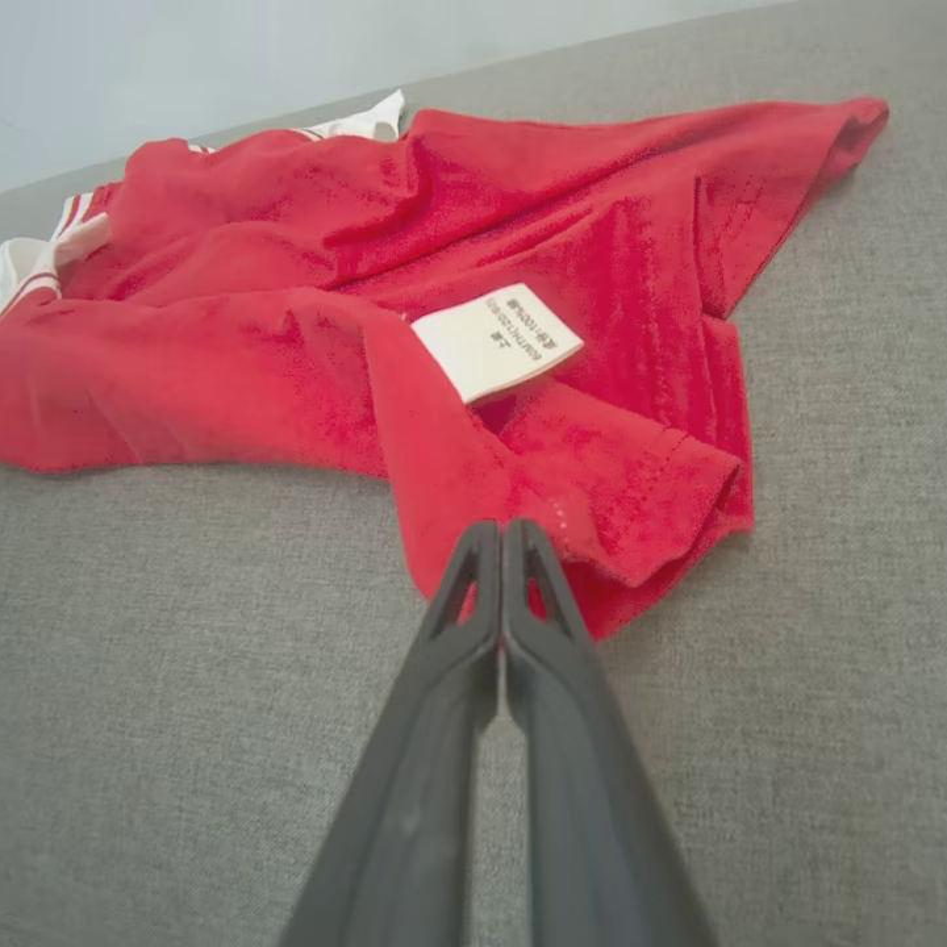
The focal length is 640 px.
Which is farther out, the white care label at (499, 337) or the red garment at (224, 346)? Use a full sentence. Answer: Of the white care label at (499, 337) and the red garment at (224, 346), the one farther from the camera is the red garment.
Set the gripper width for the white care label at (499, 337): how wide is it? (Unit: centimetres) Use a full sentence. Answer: To grasp the white care label at (499, 337), the gripper must open about 3.2 cm.
